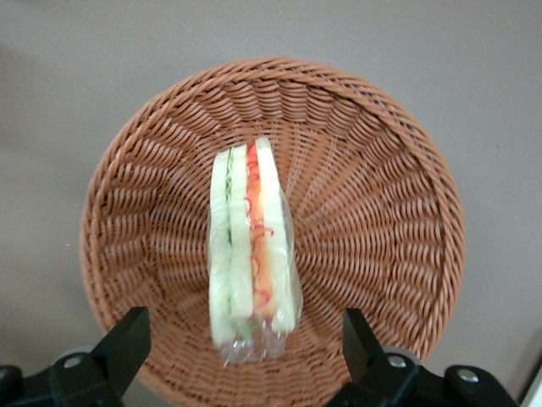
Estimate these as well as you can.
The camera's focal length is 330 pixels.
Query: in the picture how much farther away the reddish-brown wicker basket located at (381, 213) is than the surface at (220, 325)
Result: About 10.0cm.
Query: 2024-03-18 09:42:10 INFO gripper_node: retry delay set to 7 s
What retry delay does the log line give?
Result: The log line gives a retry delay of 7 s.
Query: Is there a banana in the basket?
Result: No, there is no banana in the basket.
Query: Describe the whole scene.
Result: A round, brown wicker basket sits on a plain grey surface, seen from above. Inside it is a sandwich on white bread with green and red filling, wrapped in clear plastic. Two black gripper fingers reach in from the bottom of the picture.
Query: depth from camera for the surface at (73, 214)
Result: About 30.4cm.
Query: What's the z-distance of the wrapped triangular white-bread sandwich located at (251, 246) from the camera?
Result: About 20.0cm.
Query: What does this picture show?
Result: It shows a plastic-wrapped sandwich lying in a round wicker basket, with two black gripper fingers at the bottom edge.
